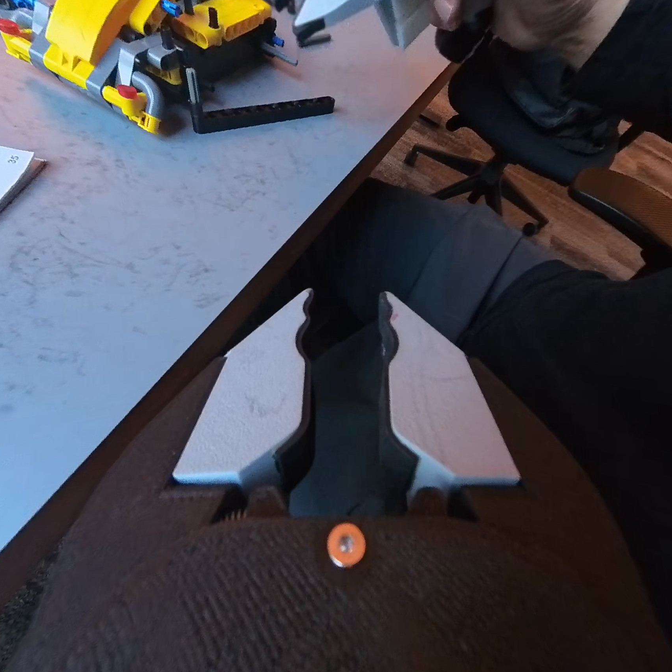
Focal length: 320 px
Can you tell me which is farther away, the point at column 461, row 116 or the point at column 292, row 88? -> The point at column 461, row 116
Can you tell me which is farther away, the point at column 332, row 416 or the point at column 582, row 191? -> The point at column 582, row 191
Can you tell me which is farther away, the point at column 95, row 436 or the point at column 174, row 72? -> The point at column 174, row 72
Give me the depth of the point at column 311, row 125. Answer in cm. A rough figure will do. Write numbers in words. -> Twenty-two centimetres
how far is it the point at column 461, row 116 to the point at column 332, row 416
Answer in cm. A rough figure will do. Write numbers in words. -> One hundred six centimetres
